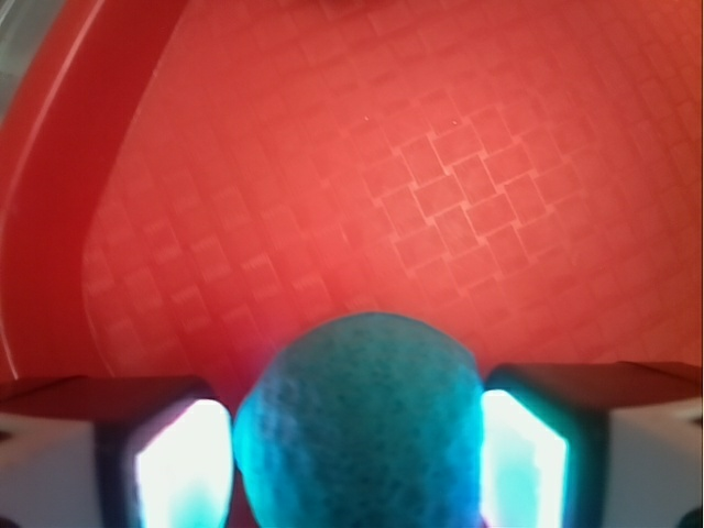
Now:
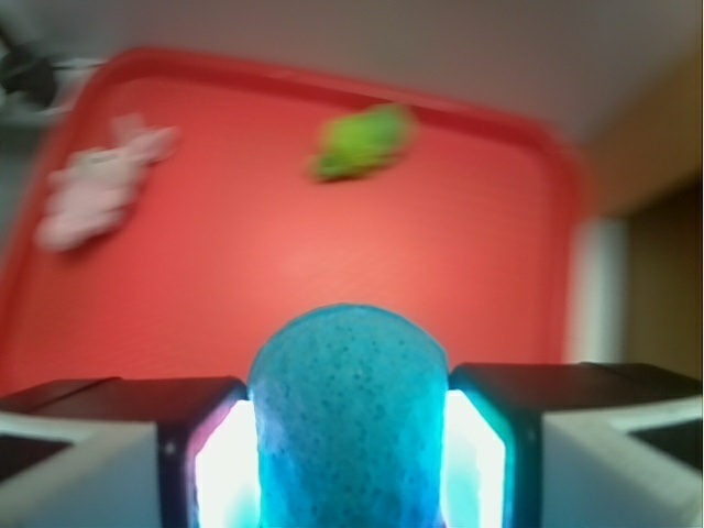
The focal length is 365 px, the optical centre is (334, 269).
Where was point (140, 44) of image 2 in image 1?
out of view
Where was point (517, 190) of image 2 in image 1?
out of view
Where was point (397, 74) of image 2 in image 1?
out of view
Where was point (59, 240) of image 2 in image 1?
out of view
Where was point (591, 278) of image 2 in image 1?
out of view
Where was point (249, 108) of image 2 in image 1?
out of view
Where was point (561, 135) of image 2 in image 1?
out of view
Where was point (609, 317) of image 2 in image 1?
out of view
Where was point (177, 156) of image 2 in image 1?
out of view
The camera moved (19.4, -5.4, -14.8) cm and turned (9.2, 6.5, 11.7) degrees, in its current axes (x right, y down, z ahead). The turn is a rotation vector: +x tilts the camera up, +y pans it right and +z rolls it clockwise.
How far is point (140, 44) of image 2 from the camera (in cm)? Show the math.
In image 1: out of view, so can't triangulate
Depth: about 28.1 cm
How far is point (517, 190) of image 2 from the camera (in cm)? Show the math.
In image 1: out of view, so can't triangulate
Depth: about 28.6 cm
